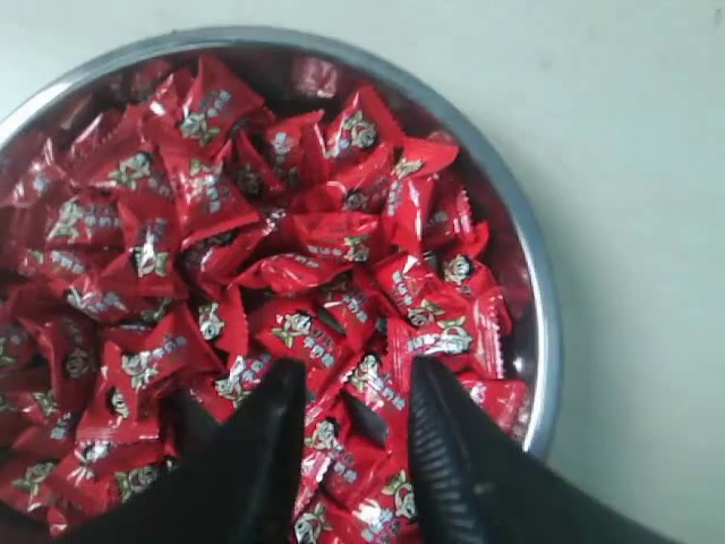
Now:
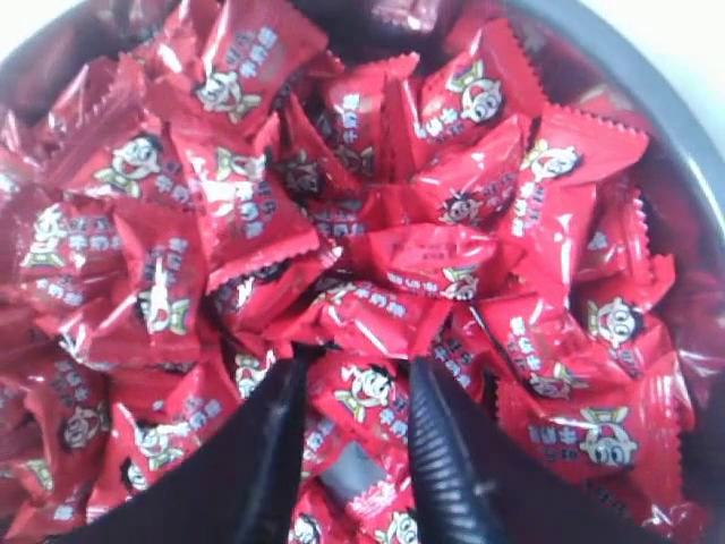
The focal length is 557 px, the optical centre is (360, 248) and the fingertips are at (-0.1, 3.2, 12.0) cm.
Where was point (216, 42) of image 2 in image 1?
[192, 96]
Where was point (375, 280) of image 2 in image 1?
[299, 250]
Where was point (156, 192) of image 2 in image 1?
[148, 188]
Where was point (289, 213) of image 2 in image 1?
[239, 198]
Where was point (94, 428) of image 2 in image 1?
[87, 367]
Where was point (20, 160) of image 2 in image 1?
[53, 170]
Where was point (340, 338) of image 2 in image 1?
[274, 282]
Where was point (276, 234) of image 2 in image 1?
[230, 210]
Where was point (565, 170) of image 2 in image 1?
[415, 170]
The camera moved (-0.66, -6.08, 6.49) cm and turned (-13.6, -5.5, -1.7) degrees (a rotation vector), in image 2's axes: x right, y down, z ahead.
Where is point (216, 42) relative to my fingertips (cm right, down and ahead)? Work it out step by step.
Same point in image 1: (192, 96)
Lens distortion: small
Corrected for the turn = (192, 96) rotated by (13.6, 5.5, 1.7) degrees = (242, -58)
Shift in y = -58 - 42 = -100 px
Pixels from centre = -58 - 248 = -306 px
Depth = (focal length * move down - pixels from centre * move ahead) / shift = (557 * (-6.08) - (-306) * 6.49) / (-100) = (-3386.56 - (-1985.94)) / (-100) = -1400.62 / (-100) = 14.0 cm
Right of the camera = (x - centre x) * depth / focal length = (216 - 360) * 14.0 / 557 = -3.6 cm
Down from the camera = (y - centre y) * depth / focal length = (42 - 248) * 14.0 / 557 = -5.2 cm
Offset = (right, down, depth) - fingertips = (-3.6, -5.2, 14.0) - (-0.1, 3.2, 12.0) = (-3.5, -8.4, 2.0) cm
If I closed now, would that point be between the fingertips? no
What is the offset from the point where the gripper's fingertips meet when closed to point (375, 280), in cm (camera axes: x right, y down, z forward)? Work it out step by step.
Same point in image 1: (299, 250)
Lens distortion: small
Corrected for the turn = (299, 250) rotated by (13.6, 5.5, 1.7) degrees = (354, 115)
Shift in y = 115 - 280 = -165 px
Pixels from centre = 115 - 248 = -133 px
Depth = (focal length * move down - pixels from centre * move ahead) / shift = (557 * (-6.08) - (-133) * 6.49) / (-165) = (-3386.56 - (-863.17)) / (-165) = -2523.39 / (-165) = 15.3 cm
Right of the camera = (x - centre x) * depth / focal length = (375 - 360) * 15.3 / 557 = 0.4 cm
Down from the camera = (y - centre y) * depth / focal length = (280 - 248) * 15.3 / 557 = 0.9 cm
Offset = (right, down, depth) - fingertips = (0.4, 0.9, 15.3) - (-0.1, 3.2, 12.0) = (0.5, -2.3, 3.3) cm
If I closed now, would that point be between the fingertips? no
